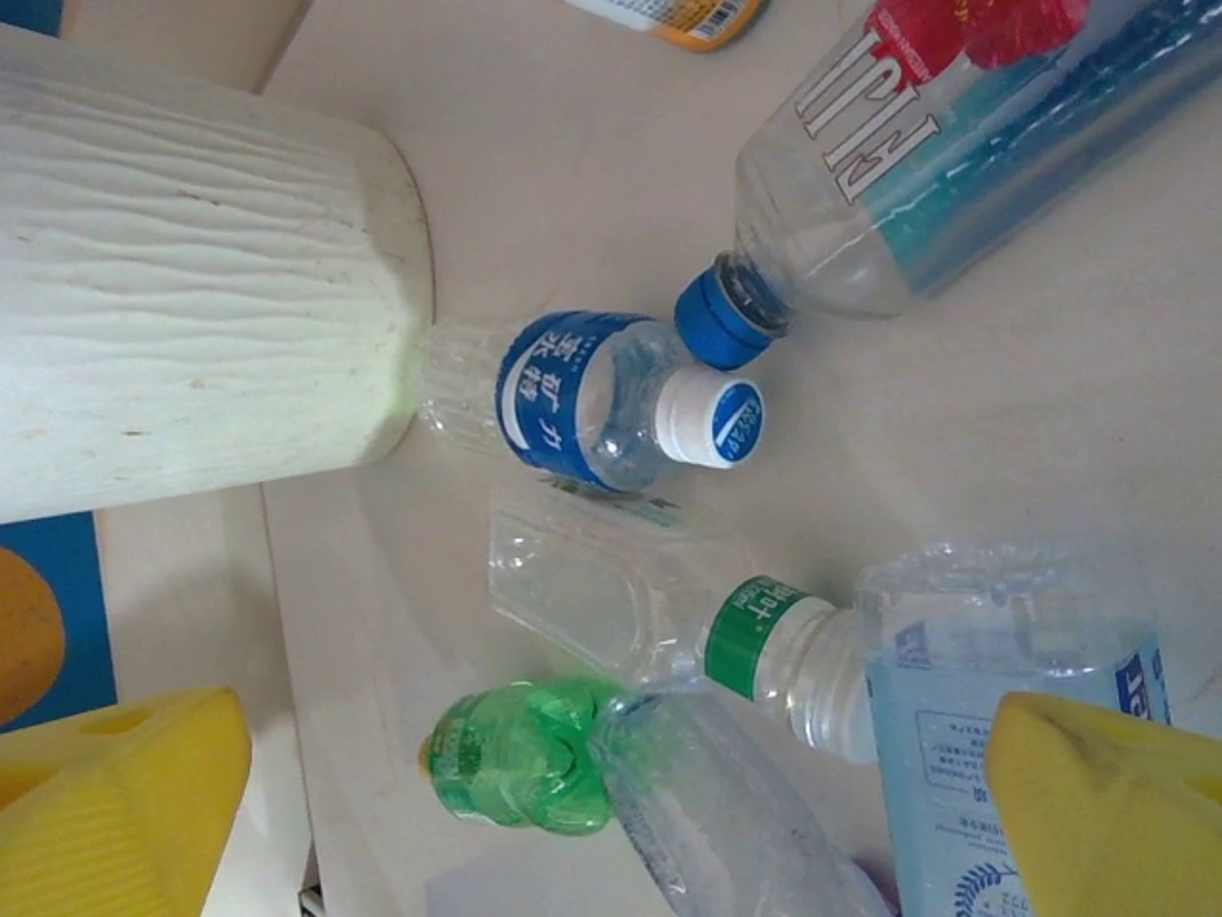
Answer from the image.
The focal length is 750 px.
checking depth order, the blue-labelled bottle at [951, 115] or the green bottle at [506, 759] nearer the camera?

Looks like the blue-labelled bottle.

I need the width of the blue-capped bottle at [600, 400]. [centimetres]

My estimate is 5.8 centimetres.

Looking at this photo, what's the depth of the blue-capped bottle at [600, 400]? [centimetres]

24.6 centimetres from the camera.

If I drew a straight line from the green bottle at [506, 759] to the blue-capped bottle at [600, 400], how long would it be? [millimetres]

Estimated: 158 millimetres.

